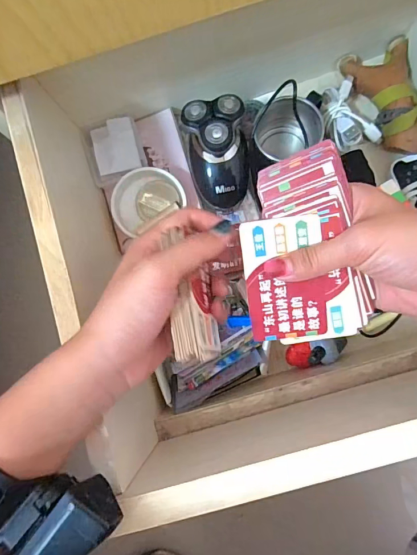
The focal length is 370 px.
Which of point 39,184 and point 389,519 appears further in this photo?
point 389,519

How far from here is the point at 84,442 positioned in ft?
0.76

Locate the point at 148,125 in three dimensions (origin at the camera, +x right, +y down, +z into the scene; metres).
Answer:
(-0.062, -0.157, 0.382)

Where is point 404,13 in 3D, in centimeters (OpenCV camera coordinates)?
(18.5, -25.0, 34.8)

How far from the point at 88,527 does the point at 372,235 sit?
0.702 feet

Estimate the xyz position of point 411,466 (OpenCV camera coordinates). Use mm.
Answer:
(254, 238, 463)

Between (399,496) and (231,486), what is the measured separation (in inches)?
14.23

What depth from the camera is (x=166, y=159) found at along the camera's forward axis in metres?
0.38

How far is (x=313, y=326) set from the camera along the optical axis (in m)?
0.25

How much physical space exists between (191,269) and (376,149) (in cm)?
28.1

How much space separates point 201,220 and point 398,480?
17.35 inches

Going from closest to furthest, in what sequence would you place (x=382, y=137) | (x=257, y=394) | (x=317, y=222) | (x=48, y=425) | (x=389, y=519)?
(x=48, y=425) → (x=317, y=222) → (x=257, y=394) → (x=382, y=137) → (x=389, y=519)

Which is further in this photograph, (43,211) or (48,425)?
(43,211)

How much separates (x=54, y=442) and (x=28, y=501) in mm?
31

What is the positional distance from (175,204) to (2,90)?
16.2 cm

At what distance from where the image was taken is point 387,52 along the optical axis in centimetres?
38.5

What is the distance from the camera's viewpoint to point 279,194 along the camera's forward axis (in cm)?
23.7

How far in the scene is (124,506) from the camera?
0.730 feet

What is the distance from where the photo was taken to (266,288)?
9.63 inches

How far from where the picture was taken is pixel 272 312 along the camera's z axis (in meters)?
0.25

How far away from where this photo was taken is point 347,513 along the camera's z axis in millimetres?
478

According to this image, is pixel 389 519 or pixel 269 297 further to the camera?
pixel 389 519

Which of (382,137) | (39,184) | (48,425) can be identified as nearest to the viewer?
(48,425)
